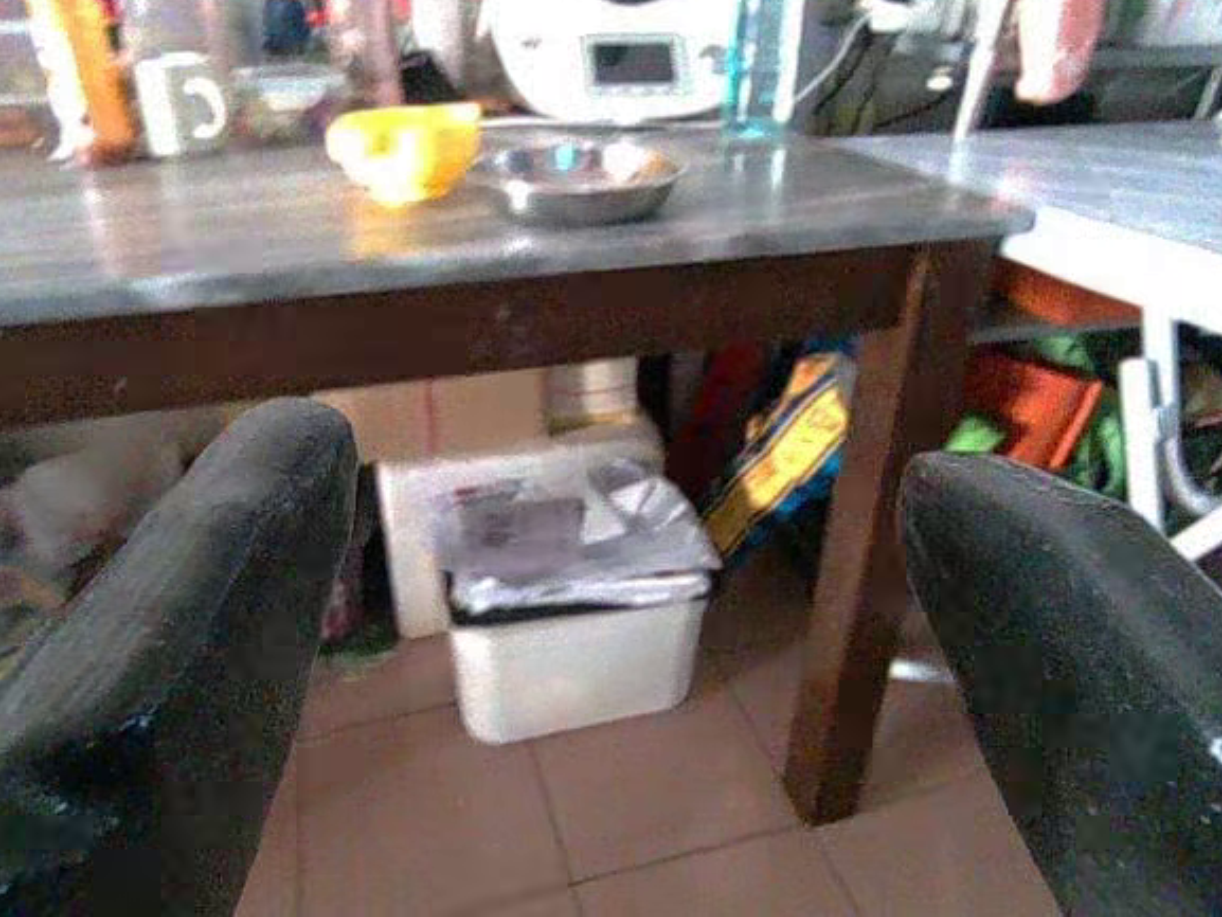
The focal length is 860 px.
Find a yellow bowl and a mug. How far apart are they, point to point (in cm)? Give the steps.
Yellow bowl: pixel (405, 153), depth ≈ 62.5 cm
Mug: pixel (183, 106), depth ≈ 79.1 cm
Gap across the image ≈ 25.5 cm
Depth gap = 79.1 - 62.5 = 16.6 cm
Distance = √(gap across the image² + depth gap²) = √(25.5² + 16.6²) = 30.4 cm
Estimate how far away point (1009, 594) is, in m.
0.080
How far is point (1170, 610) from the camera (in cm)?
6.7
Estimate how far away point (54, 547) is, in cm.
106.7
